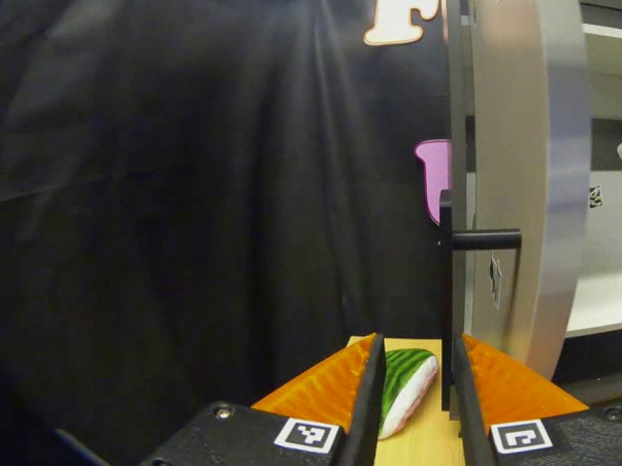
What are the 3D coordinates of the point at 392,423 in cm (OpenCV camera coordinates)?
(10.5, 38.6, 48.7)

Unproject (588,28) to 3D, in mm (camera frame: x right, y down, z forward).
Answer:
(271, -247, 187)

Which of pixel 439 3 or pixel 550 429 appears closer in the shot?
pixel 550 429

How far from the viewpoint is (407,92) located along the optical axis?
31.68 inches

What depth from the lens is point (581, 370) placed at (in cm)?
43.2

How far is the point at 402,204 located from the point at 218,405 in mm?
888

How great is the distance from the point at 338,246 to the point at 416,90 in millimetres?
570

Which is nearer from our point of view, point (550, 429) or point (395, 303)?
point (550, 429)

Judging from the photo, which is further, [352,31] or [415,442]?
[352,31]

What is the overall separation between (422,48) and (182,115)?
0.67m

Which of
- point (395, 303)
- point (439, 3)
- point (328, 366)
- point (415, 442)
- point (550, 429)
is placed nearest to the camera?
point (550, 429)

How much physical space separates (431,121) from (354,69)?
0.28 metres

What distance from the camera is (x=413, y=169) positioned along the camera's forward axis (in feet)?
2.85

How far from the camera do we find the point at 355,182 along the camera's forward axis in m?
0.93

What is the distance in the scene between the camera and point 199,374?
0.61 meters

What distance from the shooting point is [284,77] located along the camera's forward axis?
79.7 cm

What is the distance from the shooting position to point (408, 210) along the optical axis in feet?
2.99

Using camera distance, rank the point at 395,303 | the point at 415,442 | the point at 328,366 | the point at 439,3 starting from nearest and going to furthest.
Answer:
the point at 328,366 < the point at 415,442 < the point at 439,3 < the point at 395,303

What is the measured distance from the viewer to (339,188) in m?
0.94

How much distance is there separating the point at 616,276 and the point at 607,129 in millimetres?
342

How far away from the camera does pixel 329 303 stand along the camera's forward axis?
101.5cm

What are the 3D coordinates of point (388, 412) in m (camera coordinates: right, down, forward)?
(0.101, 0.361, 0.493)

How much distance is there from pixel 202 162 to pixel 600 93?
2.638ft
